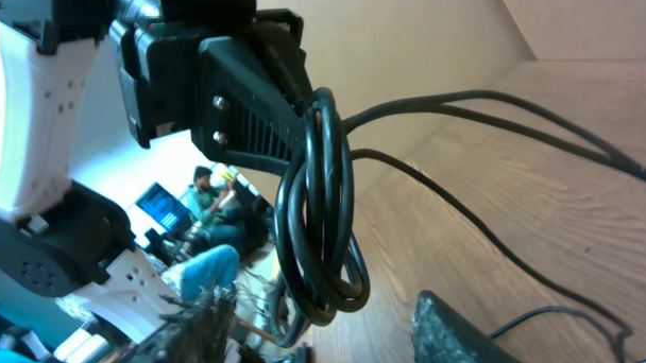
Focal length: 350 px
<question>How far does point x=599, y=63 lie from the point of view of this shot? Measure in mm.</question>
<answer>626 mm</answer>
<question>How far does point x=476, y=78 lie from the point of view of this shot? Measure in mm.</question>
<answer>905 mm</answer>
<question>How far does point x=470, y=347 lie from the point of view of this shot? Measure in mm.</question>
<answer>63 mm</answer>
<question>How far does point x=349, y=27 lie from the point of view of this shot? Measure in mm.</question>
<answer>843 mm</answer>
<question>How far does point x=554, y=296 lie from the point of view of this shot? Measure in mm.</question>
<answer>376 mm</answer>
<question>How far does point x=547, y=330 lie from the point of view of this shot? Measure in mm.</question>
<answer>356 mm</answer>
